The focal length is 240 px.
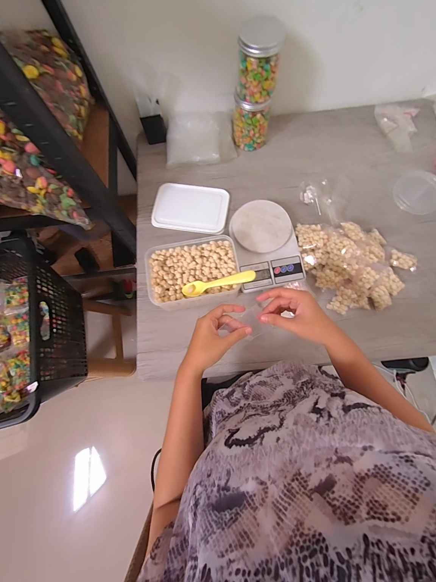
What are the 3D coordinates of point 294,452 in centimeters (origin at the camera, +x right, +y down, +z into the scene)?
(7.1, 15.1, 22.5)

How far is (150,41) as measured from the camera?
0.563m

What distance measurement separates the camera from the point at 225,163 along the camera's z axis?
650 millimetres

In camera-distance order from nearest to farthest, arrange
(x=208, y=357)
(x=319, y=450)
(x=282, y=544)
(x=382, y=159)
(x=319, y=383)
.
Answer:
(x=282, y=544), (x=319, y=450), (x=319, y=383), (x=208, y=357), (x=382, y=159)

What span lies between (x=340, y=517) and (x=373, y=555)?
2.6 cm

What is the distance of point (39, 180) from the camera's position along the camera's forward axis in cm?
42.6

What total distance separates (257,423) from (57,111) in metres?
0.617

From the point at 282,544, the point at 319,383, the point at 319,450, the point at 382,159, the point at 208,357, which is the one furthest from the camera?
the point at 382,159

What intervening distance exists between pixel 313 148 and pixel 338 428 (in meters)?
0.708

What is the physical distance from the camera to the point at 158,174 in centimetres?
65.8

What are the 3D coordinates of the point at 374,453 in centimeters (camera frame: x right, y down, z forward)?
(13.3, 13.7, 20.4)

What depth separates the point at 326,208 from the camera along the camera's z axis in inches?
22.25

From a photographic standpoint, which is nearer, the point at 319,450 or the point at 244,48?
the point at 319,450

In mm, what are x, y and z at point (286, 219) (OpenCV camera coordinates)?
(161, -168, 566)

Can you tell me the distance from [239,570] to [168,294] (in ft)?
1.302

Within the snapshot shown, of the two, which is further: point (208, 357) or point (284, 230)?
point (284, 230)

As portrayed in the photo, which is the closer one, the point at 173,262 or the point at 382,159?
the point at 173,262

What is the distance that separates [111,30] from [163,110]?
17.2 centimetres

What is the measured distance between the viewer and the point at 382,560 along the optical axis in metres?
0.147

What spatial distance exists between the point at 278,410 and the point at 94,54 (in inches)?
33.10

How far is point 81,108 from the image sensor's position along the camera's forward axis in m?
0.505

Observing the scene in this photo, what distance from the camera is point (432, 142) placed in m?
0.630

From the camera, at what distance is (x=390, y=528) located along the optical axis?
0.163 meters
